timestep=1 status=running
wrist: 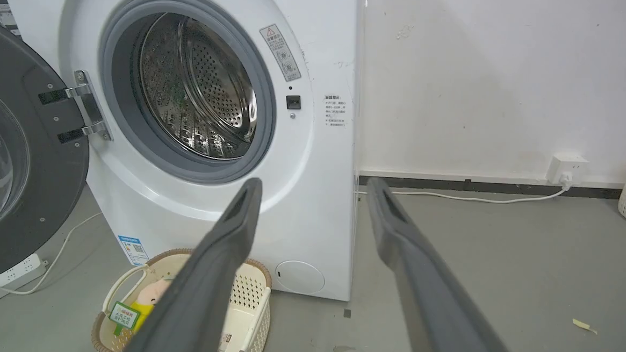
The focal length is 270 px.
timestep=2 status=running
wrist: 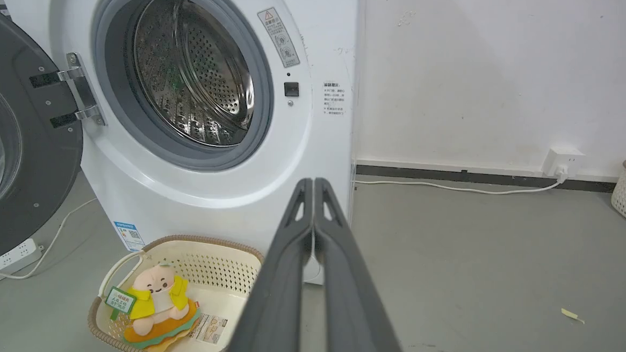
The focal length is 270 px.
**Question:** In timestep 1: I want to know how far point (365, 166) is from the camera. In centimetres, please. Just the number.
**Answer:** 99

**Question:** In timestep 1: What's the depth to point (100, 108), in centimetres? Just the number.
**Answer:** 49

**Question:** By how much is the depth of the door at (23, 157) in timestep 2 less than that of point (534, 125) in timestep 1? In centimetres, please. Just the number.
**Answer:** 41

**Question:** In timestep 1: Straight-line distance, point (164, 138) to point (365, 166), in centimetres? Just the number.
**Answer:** 67

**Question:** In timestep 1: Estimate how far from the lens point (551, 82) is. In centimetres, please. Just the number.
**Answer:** 75

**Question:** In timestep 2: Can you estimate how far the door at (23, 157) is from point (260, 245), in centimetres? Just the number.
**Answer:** 44

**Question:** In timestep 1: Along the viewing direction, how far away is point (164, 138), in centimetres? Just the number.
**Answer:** 56

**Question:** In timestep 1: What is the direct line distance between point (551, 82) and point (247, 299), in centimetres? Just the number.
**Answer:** 102

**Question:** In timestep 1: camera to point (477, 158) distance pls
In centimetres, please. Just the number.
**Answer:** 90

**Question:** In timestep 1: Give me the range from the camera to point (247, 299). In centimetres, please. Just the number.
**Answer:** 60

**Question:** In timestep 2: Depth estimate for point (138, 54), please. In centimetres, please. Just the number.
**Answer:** 50

